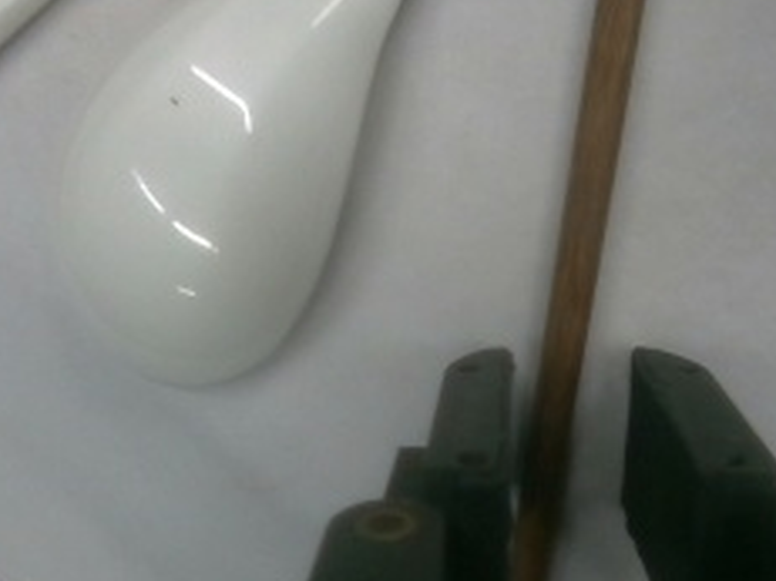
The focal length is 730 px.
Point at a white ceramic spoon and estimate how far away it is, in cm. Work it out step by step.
Pixel: (213, 146)
Opposite edges: (96, 104), (343, 183)
Apparent span = sqrt((343 - 96)**2 + (183 - 104)**2) = 259 px
Physical span ~ 4.0 cm
Depth = focal length * physical span / apparent span = 730 * 4.0 / 259 = 11.3 cm
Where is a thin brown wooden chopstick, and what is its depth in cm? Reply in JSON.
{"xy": [576, 297], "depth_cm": 10.9}
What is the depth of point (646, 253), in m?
0.11
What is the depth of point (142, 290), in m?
0.12
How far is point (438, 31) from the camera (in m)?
0.11
